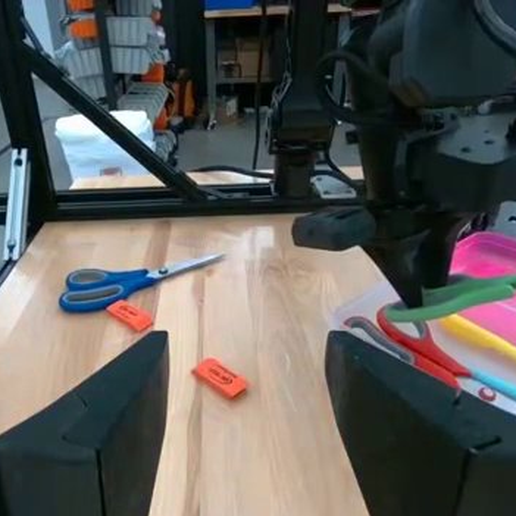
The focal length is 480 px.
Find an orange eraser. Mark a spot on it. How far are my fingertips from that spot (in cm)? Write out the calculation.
Where the fingertips would meet: pixel (247, 347), depth ≈ 10.9 cm
Orange eraser: pixel (225, 381), depth ≈ 37.8 cm
Ahead = object depth - fingertip depth = 37.8 - 10.9 = 26.9 cm
Right of the fingertips ≈ 0.9 cm
Down from the fingertips ≈ 7.3 cm
Straight-line distance = sqrt(ahead^2 + right^2 + down^2) = sqrt(26.9^2 + 0.9^2 + 7.3^2) = 27.9 cm
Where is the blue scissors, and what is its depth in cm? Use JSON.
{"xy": [99, 287], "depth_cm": 49.9}
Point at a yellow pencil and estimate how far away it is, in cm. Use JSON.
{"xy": [468, 331], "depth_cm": 40.3}
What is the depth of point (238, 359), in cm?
40.8
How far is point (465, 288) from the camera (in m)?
0.341
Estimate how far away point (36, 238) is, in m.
0.632
